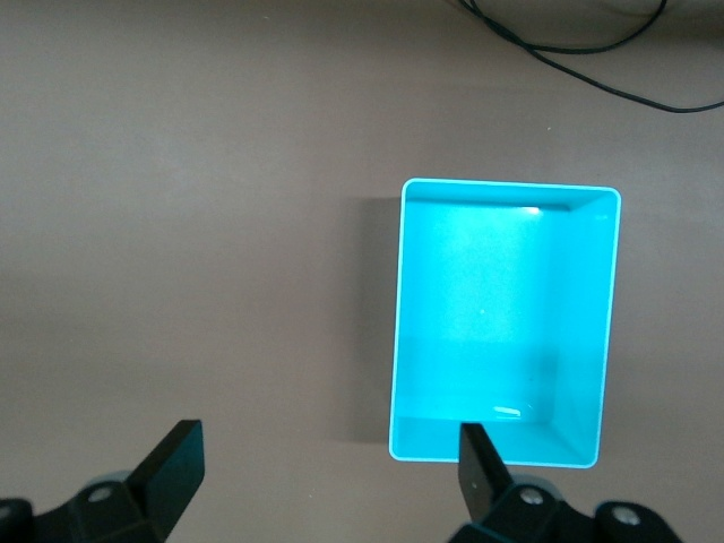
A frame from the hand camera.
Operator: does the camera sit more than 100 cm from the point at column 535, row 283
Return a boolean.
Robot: False
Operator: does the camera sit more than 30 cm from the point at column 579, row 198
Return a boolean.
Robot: True
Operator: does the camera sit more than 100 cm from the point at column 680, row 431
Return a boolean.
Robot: False
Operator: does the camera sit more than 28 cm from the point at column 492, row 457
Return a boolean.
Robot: False
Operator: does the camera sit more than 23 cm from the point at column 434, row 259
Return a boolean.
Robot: True
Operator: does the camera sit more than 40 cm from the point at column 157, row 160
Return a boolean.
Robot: True
